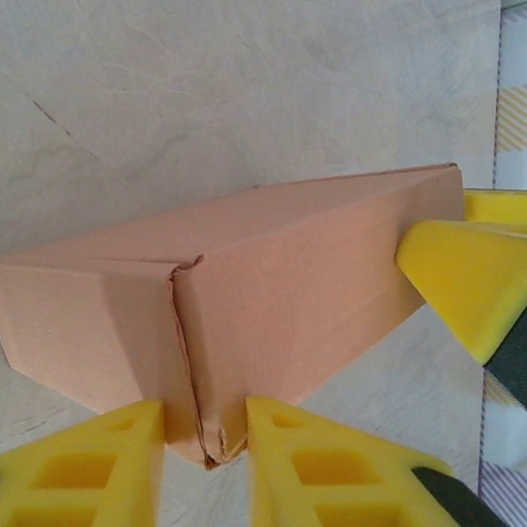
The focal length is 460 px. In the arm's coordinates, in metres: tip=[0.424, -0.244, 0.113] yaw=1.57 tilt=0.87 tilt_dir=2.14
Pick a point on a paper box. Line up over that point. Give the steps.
Paper box: at (215, 302)
Where the gripper would land: (200, 422)
Gap right in the picture ≈ -0.003 m
Gap up in the picture ≈ 0.026 m
Picture right, in the arm's axes = (cos(yaw), sin(yaw)) = (cos(1.57), sin(1.57)) = (0.001, 1.000)
Picture up, in the arm's axes = (-sin(yaw), cos(yaw)) = (-1.000, 0.001)
Move = gap right × picture right + gap up × picture up = -0.003 × (0.001, 1.000) + 0.026 × (-1.000, 0.001) = (-0.026, -0.003) m
New position = tip + move = (0.424, -0.244) + (-0.026, -0.003) = (0.398, -0.247) m
Distance to move = √((-0.026)² + (-0.003)²) = 0.026 m
Already lined up (within 0.02 m)? 0.026 ≥ 0.02, so no
